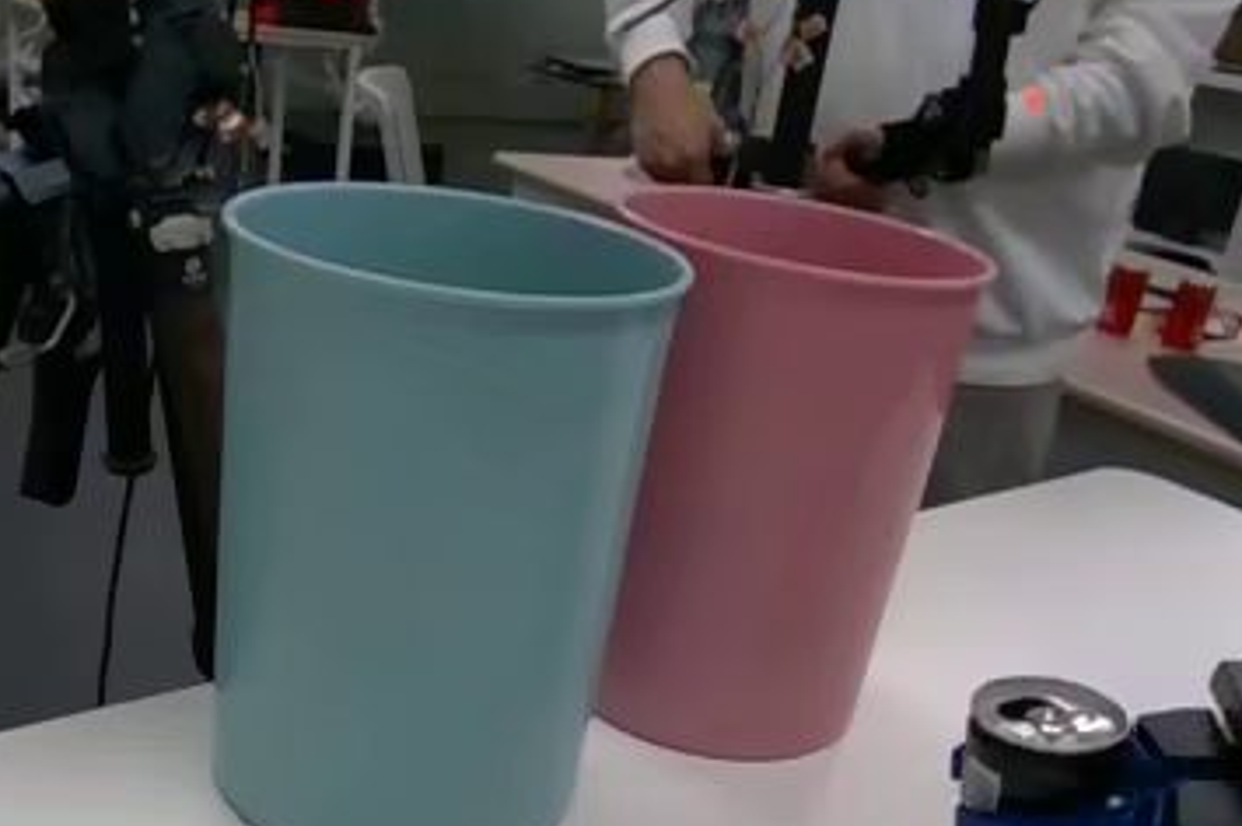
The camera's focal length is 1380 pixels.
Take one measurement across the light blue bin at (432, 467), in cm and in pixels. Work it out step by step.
Actual size ≈ 13.1 cm
Edge pixels: (223, 527), (625, 534)
Size in pixels = √((625 - 223)² + (534 - 527)²) = 402 px
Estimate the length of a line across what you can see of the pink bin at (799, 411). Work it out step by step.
Actual size ≈ 24.2 cm
Edge pixels: (780, 757), (811, 205)
Size in pixels = √((811 - 780)² + (757 - 205)²) = 553 px
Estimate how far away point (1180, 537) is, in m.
0.93
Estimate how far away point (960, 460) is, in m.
1.32
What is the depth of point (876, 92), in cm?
118.5
